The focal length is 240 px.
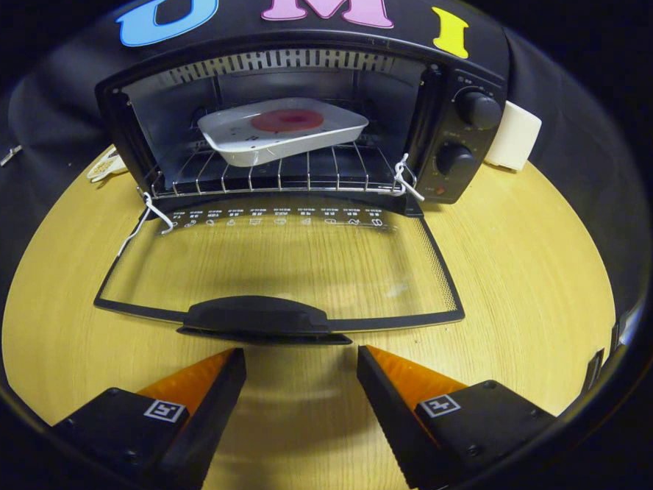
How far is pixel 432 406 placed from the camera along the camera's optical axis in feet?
0.207

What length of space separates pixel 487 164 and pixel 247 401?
52.4 centimetres

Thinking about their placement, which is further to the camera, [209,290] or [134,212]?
[134,212]

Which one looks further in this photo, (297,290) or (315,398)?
(297,290)

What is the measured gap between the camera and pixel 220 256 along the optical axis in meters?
0.204

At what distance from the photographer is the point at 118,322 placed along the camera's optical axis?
0.150 m

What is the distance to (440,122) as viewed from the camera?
153 mm

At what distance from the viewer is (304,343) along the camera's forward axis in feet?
0.512

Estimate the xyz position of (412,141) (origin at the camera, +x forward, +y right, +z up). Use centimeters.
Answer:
(17.9, 7.5, 10.1)

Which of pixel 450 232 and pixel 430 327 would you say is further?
pixel 450 232

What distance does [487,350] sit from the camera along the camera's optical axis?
15.7 centimetres

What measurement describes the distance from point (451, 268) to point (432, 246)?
0.107 feet

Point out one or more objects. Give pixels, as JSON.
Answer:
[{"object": "wire rack", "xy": [281, 174]}, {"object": "black door handle", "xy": [258, 319]}, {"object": "white rectangular tray", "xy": [281, 137]}]

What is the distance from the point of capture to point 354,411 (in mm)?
127

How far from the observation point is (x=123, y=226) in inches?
8.52

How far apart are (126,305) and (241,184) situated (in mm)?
173

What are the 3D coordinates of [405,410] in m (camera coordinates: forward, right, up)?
(0.070, 0.034, -0.074)

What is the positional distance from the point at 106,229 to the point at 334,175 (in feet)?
0.953
